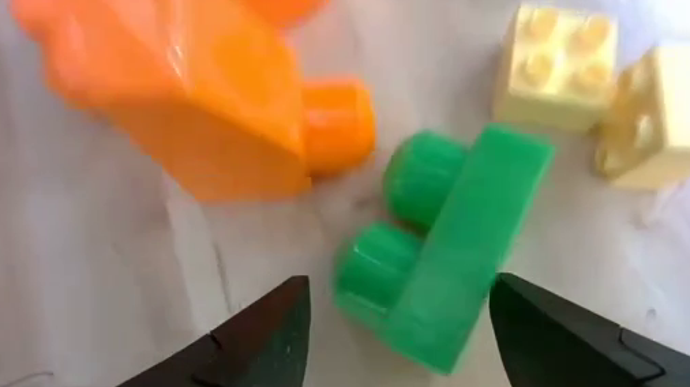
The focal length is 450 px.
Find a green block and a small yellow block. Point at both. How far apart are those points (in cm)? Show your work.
Green block: pixel (413, 282), depth ~ 10.7 cm
Small yellow block: pixel (555, 78), depth ~ 13.2 cm
Gap across the image ~ 7.3 cm
Depth gap = 13.2 - 10.7 = 2.5 cm
Total distance = sqrt(gap across the image**2 + depth gap**2) = sqrt(7.3**2 + 2.5**2) = 7.7 cm
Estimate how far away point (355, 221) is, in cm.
14.1
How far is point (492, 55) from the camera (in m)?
0.158
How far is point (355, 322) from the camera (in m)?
0.133
